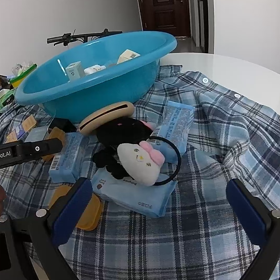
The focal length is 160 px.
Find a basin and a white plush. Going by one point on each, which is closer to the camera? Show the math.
Basin: at (96, 89), depth ≈ 19.4 cm
White plush: at (140, 165), depth ≈ 13.4 cm
Depths: 13.4 < 19.4
Closer: white plush
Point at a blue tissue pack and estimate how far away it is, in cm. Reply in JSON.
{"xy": [138, 198], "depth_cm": 13.6}
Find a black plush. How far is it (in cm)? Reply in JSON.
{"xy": [122, 128], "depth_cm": 18.1}
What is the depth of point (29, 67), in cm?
42.5
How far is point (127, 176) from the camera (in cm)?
15.2
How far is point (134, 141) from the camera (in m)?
0.174
